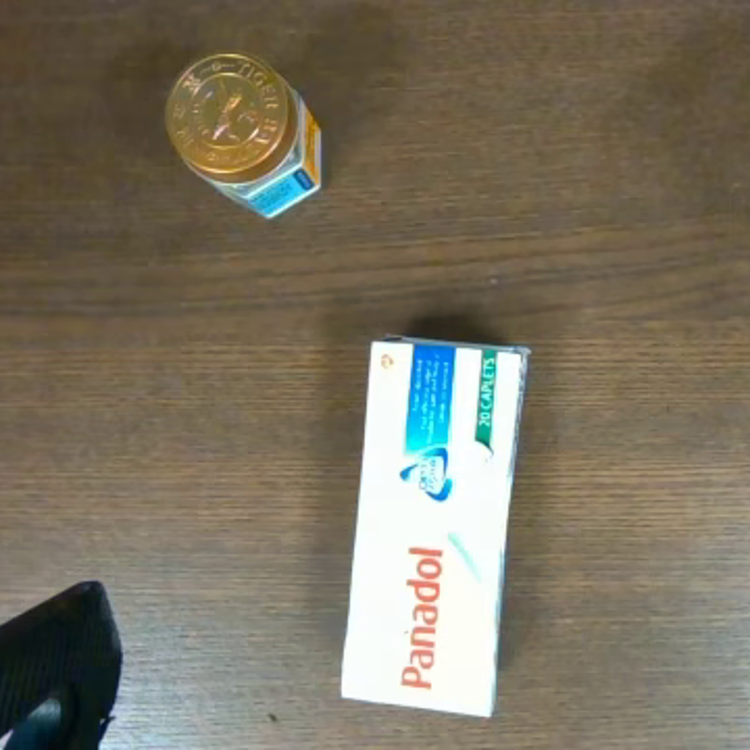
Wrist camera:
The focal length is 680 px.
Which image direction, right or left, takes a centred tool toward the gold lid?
left
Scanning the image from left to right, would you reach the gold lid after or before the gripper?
before
